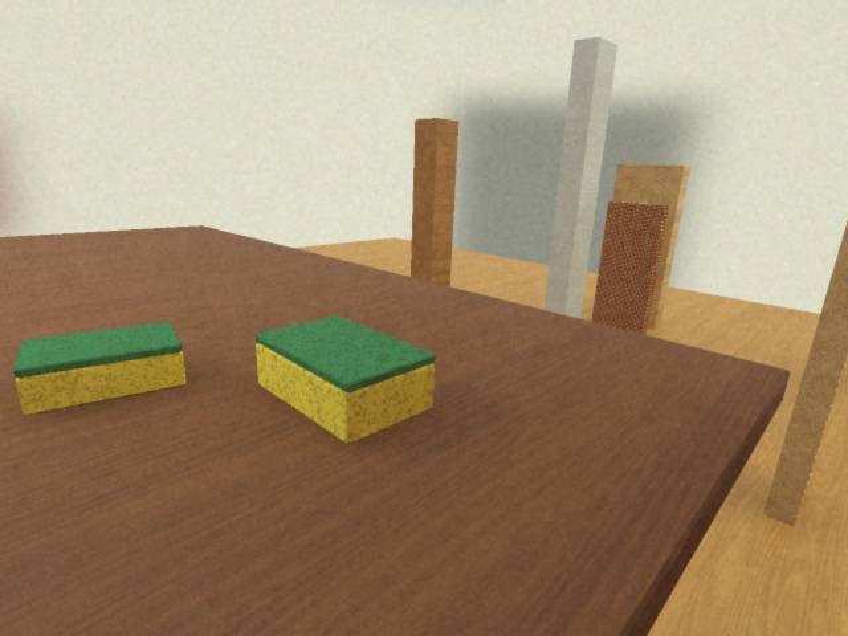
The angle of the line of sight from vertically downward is 73°.
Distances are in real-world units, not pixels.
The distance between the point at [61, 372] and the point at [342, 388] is 182mm.
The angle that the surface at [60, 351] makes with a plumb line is 90°.
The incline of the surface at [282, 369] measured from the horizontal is 89°.
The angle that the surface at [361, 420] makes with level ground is 90°.
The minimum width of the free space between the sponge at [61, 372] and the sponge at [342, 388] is 50mm.
